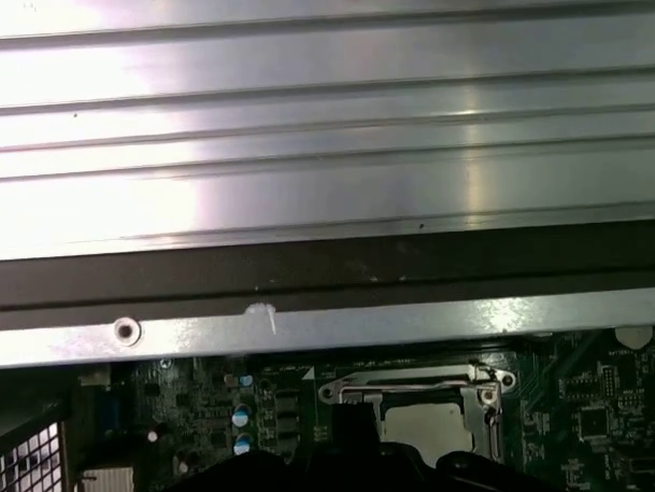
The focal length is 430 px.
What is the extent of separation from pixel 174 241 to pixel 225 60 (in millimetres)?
106

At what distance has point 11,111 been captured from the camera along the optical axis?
0.779 feet

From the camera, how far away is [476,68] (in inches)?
9.56

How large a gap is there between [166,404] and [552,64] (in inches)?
11.15

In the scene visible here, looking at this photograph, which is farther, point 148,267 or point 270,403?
point 270,403

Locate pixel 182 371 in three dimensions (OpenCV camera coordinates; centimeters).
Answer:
(-7.6, 6.6, 22.0)

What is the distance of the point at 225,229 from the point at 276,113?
0.237ft

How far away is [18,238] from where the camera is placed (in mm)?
235

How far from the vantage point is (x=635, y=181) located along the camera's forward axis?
249 mm

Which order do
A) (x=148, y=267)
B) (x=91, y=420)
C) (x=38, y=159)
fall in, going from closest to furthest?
(x=148, y=267)
(x=91, y=420)
(x=38, y=159)

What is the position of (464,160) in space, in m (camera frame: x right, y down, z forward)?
(0.079, -0.049, 0.249)

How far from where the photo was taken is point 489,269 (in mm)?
72

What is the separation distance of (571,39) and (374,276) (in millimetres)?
247

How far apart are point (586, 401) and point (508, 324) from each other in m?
0.198

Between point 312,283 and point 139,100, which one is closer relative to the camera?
point 312,283

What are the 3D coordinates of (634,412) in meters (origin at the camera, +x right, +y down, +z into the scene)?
(0.164, 0.089, 0.224)

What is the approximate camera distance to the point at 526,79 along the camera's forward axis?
0.244 m

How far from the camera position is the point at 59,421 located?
0.181 m

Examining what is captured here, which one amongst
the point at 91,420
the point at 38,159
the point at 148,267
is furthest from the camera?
the point at 38,159

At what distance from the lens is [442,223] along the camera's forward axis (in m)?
0.247

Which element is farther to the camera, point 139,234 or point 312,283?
point 139,234

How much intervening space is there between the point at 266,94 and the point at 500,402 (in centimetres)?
21.0

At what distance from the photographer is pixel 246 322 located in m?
0.072
